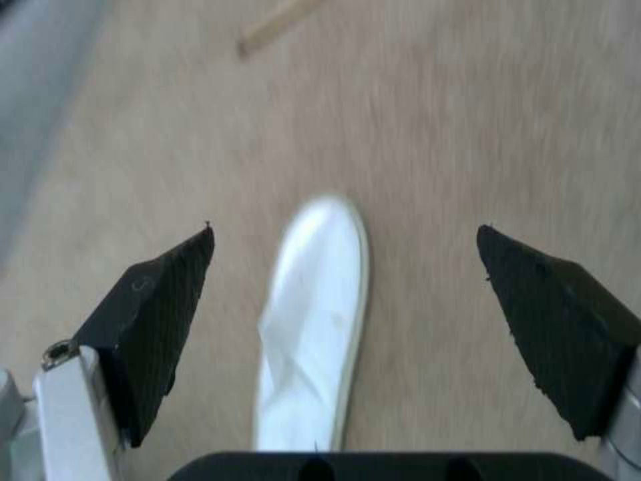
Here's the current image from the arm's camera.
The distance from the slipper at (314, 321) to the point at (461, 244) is 0.135 metres.
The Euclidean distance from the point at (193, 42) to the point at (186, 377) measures 0.506 metres.
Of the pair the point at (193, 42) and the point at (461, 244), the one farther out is the point at (193, 42).
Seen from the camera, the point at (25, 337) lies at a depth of 0.532 metres.
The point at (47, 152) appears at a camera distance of 0.785 metres.
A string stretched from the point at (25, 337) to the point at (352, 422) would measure 0.592 metres.
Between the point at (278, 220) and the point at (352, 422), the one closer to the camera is the point at (352, 422).
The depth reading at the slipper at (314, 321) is 0.279 metres.
